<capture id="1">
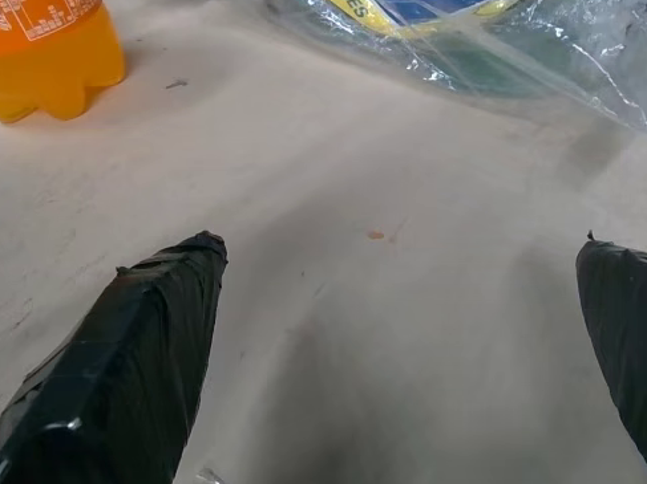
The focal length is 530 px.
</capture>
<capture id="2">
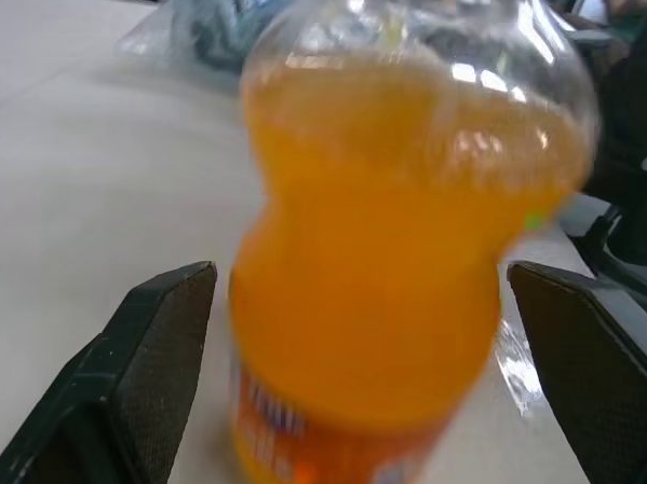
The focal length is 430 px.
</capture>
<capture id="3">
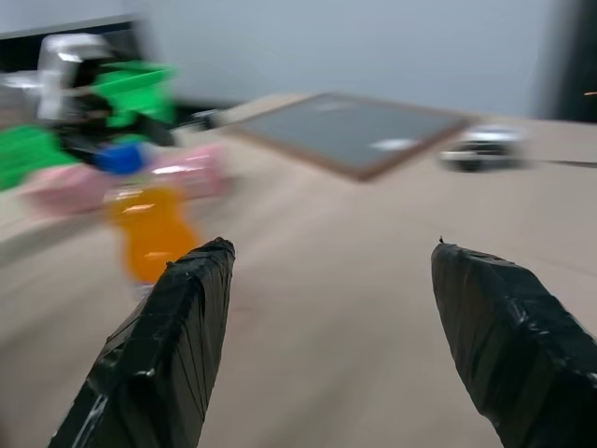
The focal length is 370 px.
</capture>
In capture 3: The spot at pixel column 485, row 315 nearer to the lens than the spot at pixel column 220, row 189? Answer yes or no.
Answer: yes
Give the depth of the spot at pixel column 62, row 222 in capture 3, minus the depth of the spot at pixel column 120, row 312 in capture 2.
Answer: 403 millimeters
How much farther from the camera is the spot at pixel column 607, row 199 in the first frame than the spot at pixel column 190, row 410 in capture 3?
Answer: 73 millimeters
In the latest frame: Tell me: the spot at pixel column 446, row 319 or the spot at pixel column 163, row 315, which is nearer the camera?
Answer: the spot at pixel column 163, row 315
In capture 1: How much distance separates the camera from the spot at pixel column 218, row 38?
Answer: roughly 221 millimeters
